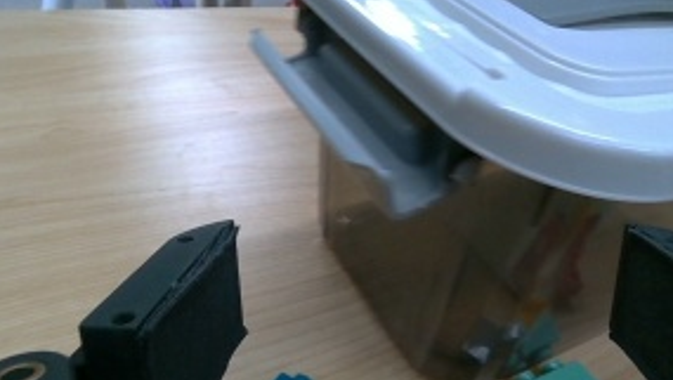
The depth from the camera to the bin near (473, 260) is 0.157 m.
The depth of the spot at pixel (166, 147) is 0.310 m.
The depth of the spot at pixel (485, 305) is 0.166 m.
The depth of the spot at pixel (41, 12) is 0.434 m.
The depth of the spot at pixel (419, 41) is 0.140 m.
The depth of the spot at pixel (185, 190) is 0.282 m.
